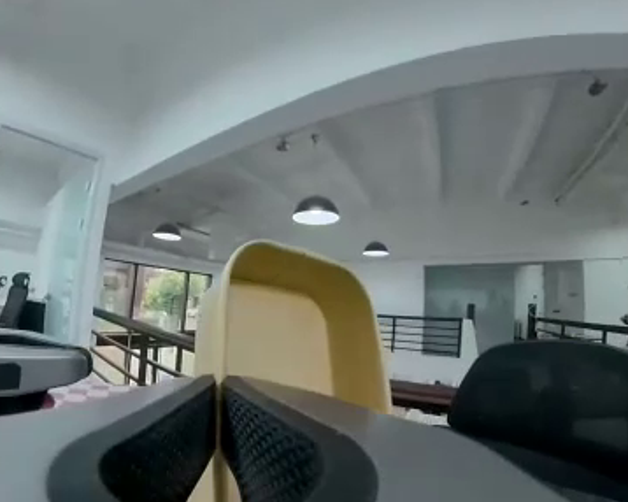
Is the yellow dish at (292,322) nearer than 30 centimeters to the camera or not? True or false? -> true
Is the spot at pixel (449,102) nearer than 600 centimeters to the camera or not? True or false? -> true
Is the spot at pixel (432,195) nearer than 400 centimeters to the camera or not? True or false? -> false
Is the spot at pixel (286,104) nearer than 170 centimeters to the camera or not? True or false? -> true
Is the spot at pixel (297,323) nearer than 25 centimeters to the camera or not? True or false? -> true
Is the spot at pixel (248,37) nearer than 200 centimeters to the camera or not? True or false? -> true
